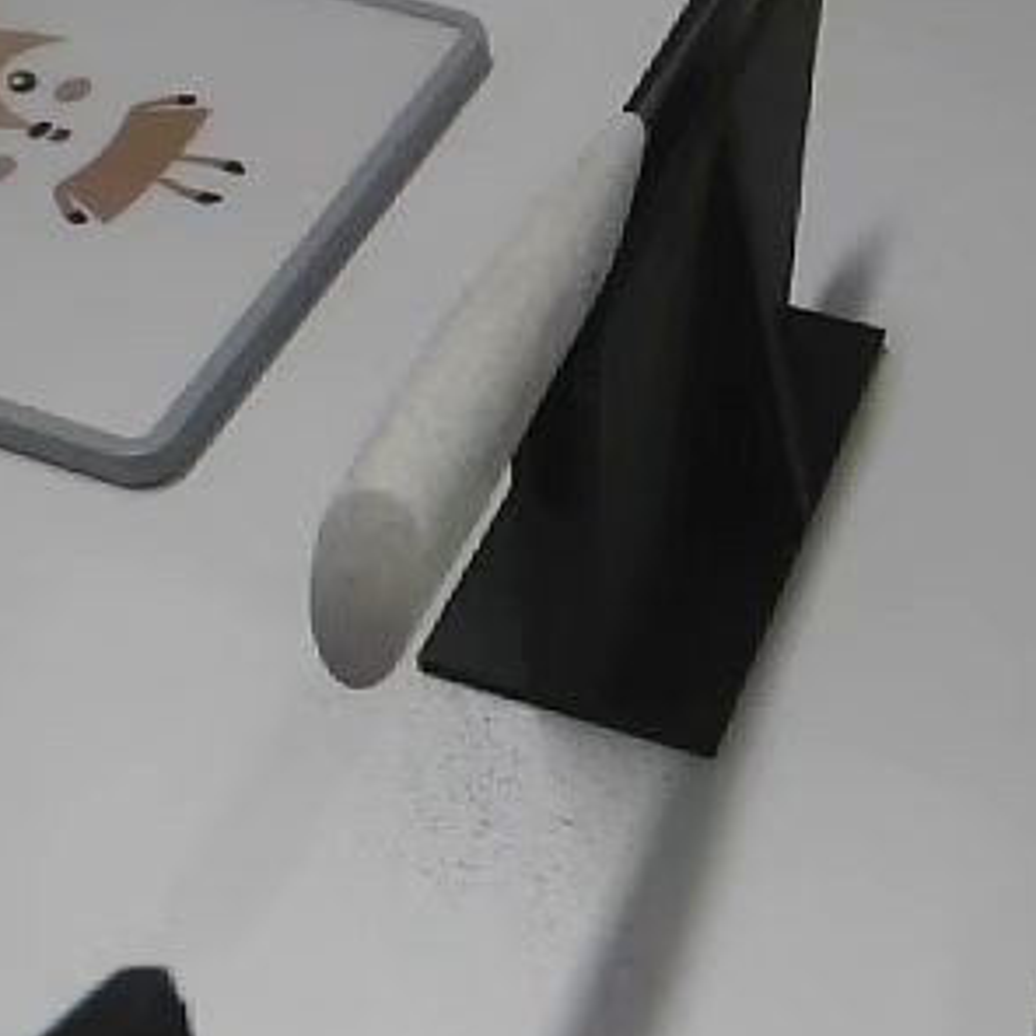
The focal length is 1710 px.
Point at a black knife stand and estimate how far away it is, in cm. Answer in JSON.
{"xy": [614, 600], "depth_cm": 39.3}
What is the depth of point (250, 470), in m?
0.462
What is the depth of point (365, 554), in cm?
24.7
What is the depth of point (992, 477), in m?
0.461
